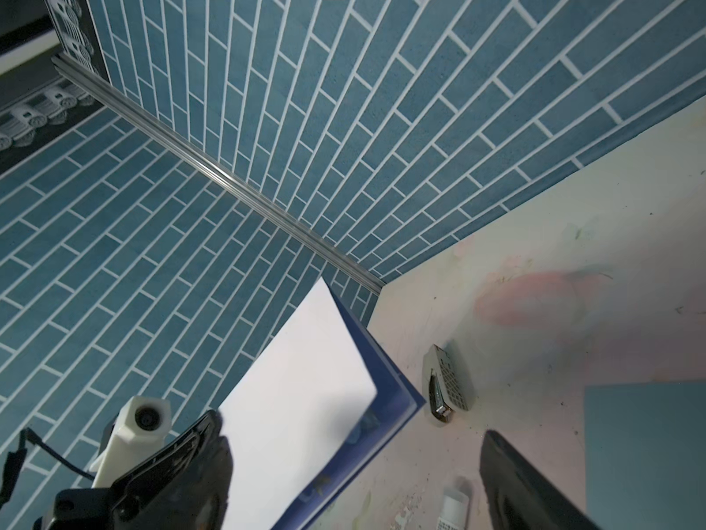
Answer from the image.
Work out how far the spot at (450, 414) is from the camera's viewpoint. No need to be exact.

0.38 metres

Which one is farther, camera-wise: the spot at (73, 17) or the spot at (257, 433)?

the spot at (73, 17)

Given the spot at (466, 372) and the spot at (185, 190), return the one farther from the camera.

the spot at (185, 190)

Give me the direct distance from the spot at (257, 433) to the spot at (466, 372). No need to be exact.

0.32 metres

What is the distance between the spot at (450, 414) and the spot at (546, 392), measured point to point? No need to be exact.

0.13 metres

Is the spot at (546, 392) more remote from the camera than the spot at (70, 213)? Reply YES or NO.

NO

